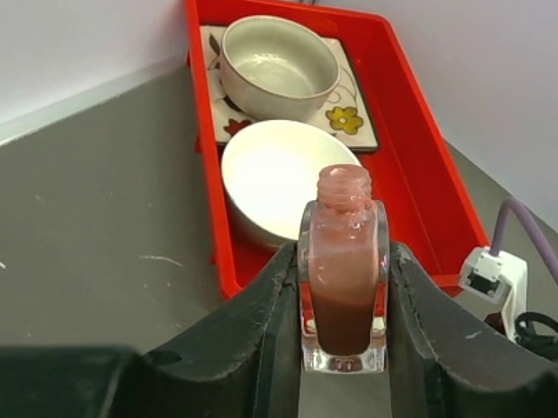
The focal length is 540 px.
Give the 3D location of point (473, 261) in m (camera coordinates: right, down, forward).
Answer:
(0.153, 0.042, 0.414)

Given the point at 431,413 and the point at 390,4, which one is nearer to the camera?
the point at 431,413

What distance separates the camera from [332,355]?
0.411ft

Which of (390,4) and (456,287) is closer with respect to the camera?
(456,287)

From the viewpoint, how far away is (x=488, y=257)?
0.410 metres

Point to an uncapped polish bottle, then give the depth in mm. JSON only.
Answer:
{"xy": [343, 284], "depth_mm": 115}

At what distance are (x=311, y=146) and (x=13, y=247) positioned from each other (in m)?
0.307

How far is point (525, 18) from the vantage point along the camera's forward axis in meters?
0.649

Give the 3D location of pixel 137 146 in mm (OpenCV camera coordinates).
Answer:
(-156, -70, 620)

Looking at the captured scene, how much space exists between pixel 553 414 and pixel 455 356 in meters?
0.043

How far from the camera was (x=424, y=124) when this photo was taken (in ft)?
2.177

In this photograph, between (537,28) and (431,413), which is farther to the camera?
(537,28)

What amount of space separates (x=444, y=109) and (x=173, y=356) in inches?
30.97

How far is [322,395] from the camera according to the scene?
0.510 m

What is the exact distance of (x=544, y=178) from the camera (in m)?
0.735

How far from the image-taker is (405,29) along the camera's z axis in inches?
30.67

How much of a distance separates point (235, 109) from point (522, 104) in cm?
39.1

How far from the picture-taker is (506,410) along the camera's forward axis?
4.2 centimetres
